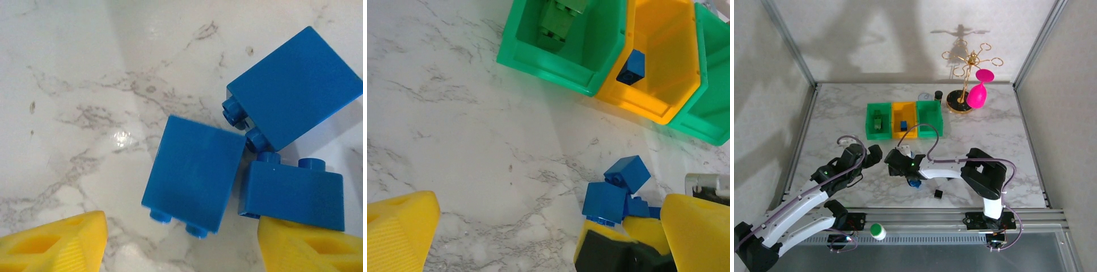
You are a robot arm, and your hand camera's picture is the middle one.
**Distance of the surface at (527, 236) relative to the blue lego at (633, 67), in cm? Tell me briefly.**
It comes to 24.8cm.

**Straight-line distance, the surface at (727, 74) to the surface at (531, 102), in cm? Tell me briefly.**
Just about 33.0cm.

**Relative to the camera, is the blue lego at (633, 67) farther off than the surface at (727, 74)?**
no

